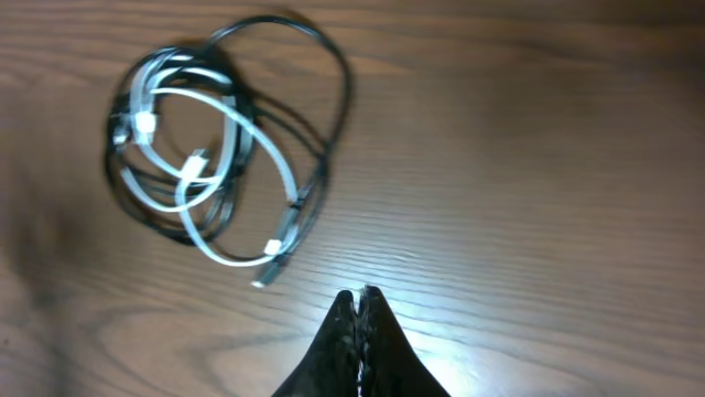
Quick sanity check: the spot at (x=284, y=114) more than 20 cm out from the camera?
Yes
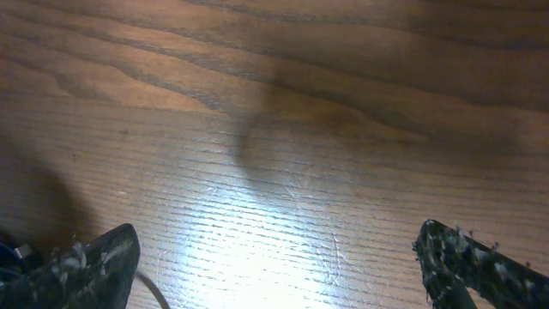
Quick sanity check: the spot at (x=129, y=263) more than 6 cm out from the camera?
Yes
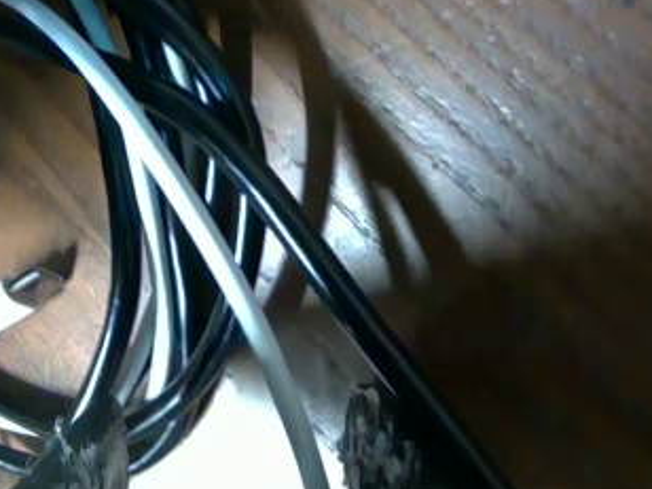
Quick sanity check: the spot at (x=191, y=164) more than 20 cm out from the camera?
No
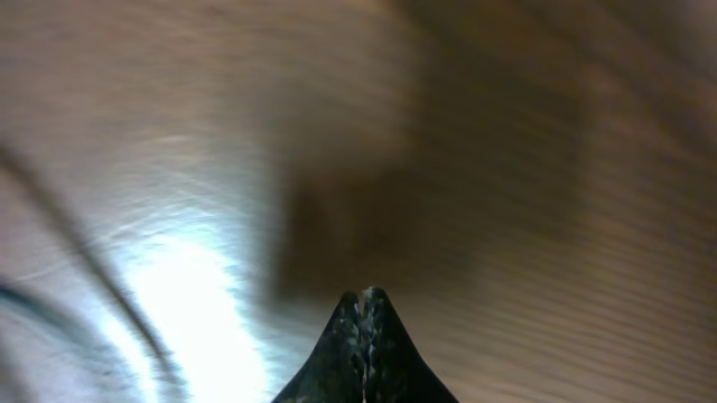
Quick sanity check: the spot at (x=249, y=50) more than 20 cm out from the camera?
No
